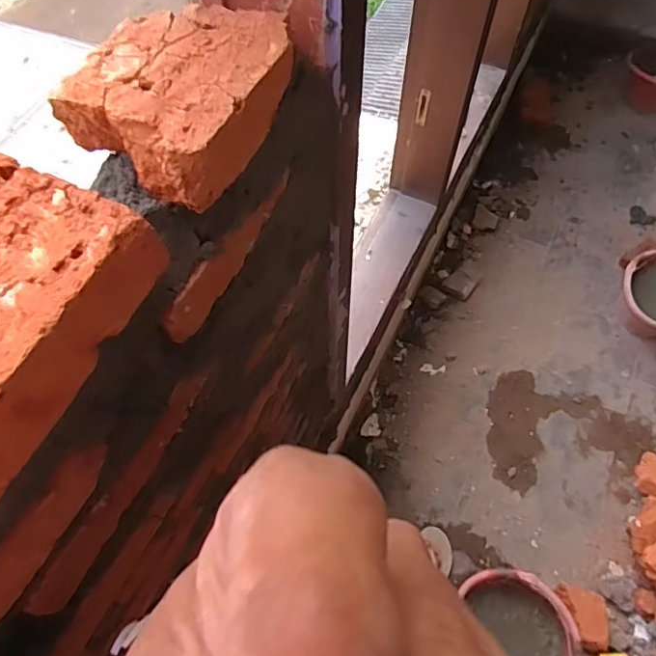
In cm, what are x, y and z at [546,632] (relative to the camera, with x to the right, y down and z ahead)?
(47.1, 64.4, 123.5)

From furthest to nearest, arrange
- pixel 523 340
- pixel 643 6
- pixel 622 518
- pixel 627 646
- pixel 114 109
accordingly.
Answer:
pixel 643 6, pixel 523 340, pixel 622 518, pixel 627 646, pixel 114 109

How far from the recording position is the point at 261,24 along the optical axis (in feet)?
1.043

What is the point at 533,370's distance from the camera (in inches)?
65.37

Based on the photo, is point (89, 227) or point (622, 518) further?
point (622, 518)

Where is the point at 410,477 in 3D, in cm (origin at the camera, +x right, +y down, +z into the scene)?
(23.0, 40.1, 155.2)

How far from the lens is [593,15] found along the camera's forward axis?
2256 millimetres

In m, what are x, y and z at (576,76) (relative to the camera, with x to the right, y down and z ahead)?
(1.159, -1.177, 2.410)

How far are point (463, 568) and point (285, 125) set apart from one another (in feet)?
4.413

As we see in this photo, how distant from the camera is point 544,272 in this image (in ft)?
6.054

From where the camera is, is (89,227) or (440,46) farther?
(440,46)

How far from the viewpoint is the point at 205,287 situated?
359 millimetres

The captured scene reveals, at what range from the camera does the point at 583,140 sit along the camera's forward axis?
214.0cm

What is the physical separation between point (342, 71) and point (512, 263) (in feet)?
5.234

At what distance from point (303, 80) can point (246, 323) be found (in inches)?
7.68

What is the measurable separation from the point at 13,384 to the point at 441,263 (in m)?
1.677

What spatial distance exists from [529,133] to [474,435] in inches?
49.01

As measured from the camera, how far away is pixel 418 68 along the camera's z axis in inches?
39.91

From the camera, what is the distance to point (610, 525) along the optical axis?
1468 millimetres

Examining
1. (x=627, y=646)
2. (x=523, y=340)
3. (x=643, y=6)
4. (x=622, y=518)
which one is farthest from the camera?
(x=643, y=6)

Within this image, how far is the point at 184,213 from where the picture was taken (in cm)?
32.5

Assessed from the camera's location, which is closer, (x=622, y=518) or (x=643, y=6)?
(x=622, y=518)

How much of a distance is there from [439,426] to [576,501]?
40.0 cm
